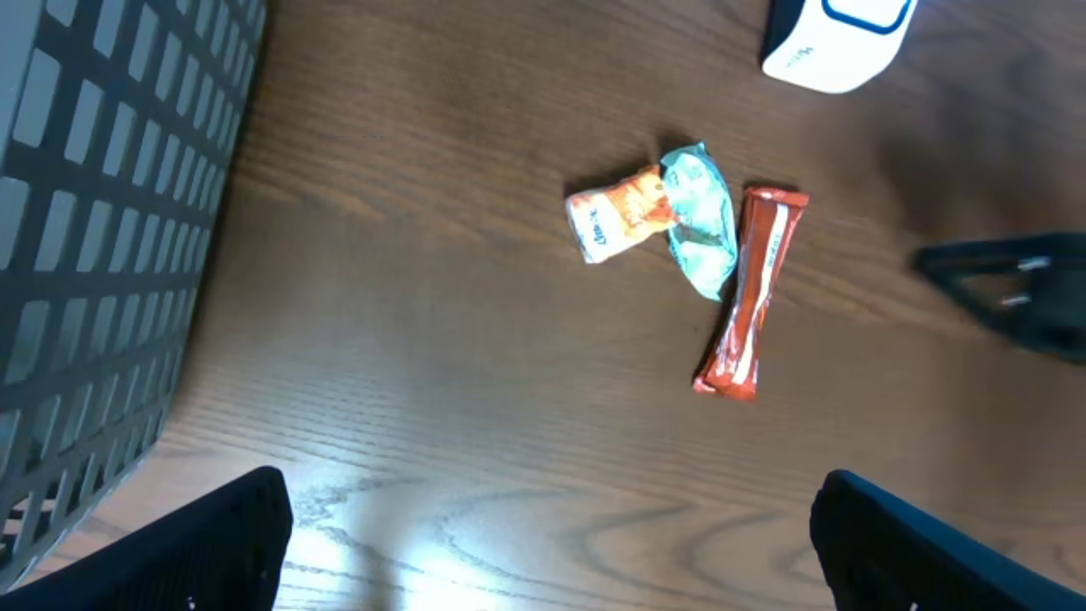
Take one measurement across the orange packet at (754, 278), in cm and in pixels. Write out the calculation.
Real span: about 17.2 cm
Edges: (723, 394), (779, 189)
Span in the image = sqrt((779 - 723)^2 + (394 - 189)^2) = 213 px
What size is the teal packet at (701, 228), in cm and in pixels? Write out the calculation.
Real span: about 11.6 cm
Edges: (694, 147), (708, 297)
Span in the image = sqrt((708 - 694)^2 + (297 - 147)^2) = 151 px
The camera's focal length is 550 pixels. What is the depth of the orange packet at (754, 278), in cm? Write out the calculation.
Distance = focal length * real span / span in the image = 550 * 17.2 / 213 = 44.4 cm
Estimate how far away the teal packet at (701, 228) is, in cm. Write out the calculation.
Distance = focal length * real span / span in the image = 550 * 11.6 / 151 = 42.3 cm
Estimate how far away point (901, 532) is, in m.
0.073
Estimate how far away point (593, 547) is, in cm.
43.8
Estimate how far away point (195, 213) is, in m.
0.297
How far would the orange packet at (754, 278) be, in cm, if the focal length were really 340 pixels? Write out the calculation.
Distance = focal length * real span / span in the image = 340 * 17.2 / 213 = 27.5 cm
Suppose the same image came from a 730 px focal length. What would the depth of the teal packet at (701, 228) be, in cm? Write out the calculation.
Distance = focal length * real span / span in the image = 730 * 11.6 / 151 = 56.1 cm
